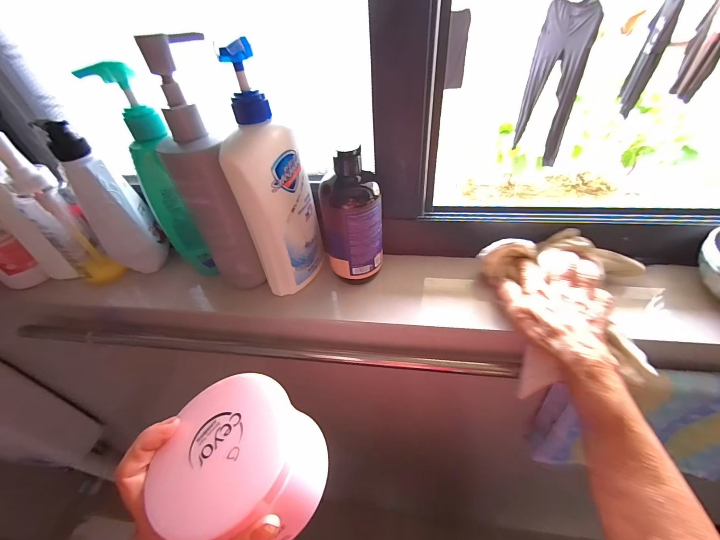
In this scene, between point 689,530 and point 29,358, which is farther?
point 29,358

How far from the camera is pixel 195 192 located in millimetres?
322

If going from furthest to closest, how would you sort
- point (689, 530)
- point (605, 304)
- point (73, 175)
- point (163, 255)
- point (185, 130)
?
point (163, 255) > point (73, 175) > point (605, 304) > point (185, 130) > point (689, 530)

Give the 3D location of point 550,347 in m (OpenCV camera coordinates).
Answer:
(0.178, 0.073, 0.284)

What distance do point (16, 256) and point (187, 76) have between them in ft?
1.27

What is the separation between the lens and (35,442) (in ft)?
2.29

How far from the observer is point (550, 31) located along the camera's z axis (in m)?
1.88

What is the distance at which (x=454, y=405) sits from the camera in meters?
1.15

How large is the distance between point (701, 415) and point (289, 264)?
497 millimetres

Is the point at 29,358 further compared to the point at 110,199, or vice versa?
the point at 29,358

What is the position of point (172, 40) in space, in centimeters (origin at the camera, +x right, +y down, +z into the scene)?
(-16.0, -19.6, 26.0)

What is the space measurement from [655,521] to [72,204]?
678 millimetres

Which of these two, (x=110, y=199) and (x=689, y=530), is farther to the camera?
(x=110, y=199)

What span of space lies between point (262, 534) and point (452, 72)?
7.174 ft

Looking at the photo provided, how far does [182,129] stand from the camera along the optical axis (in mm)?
293

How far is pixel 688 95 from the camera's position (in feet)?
5.79

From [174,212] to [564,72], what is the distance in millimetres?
2371

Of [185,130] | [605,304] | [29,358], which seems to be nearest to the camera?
[185,130]

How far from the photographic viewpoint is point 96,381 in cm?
72.4

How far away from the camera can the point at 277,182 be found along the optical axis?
310 mm

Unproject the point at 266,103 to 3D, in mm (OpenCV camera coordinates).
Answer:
(-89, -157, 288)

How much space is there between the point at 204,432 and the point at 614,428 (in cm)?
30.9

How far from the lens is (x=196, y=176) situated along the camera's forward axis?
1.017 feet
